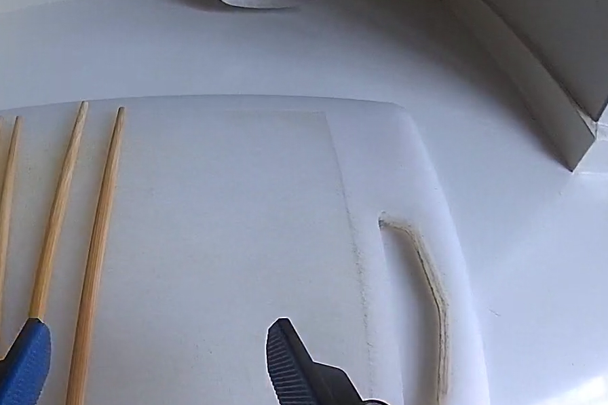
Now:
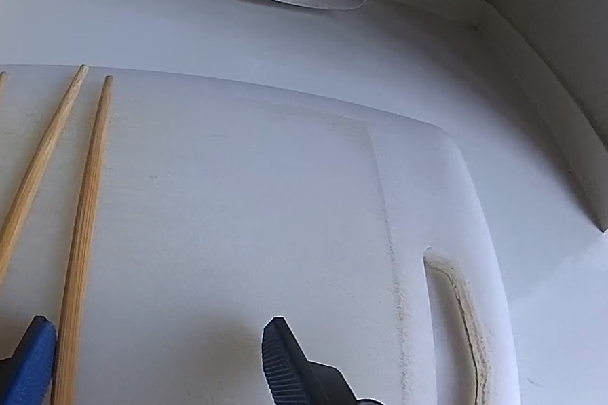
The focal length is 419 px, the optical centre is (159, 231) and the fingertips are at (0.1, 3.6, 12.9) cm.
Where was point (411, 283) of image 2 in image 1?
[368, 243]
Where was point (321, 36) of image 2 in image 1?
[288, 33]
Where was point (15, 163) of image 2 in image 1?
[42, 194]
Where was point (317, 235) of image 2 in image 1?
[285, 216]
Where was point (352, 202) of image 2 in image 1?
[314, 184]
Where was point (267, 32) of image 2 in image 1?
[239, 38]
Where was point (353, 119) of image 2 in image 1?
[313, 111]
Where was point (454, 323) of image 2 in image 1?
[412, 271]
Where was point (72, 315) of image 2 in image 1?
[87, 318]
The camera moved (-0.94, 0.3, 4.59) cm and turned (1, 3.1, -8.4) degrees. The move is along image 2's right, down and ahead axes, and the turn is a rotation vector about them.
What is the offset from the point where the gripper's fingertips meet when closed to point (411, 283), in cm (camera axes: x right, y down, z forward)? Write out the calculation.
In image 1: (368, 243)
Lens distortion: too large to triangulate
Depth by eye ~ 13.8 cm
Right of the camera ~ 9.6 cm
Down from the camera ~ 2.0 cm
Offset = (right, down, depth) - fingertips = (9.6, 2.0, 13.8) - (0.1, 3.6, 12.9) = (9.5, -1.6, 0.9) cm
Would closing now pinch that exact spot? no
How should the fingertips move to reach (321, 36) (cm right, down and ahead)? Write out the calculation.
In image 1: (288, 33)
Lens distortion: too large to triangulate
Depth by eye ~ 26.1 cm
Right of the camera ~ 11.7 cm
Down from the camera ~ -14.0 cm
Offset = (right, down, depth) - fingertips = (11.7, -14.0, 26.1) - (0.1, 3.6, 12.9) = (11.6, -17.6, 13.2) cm
Would closing now pinch that exact spot? no
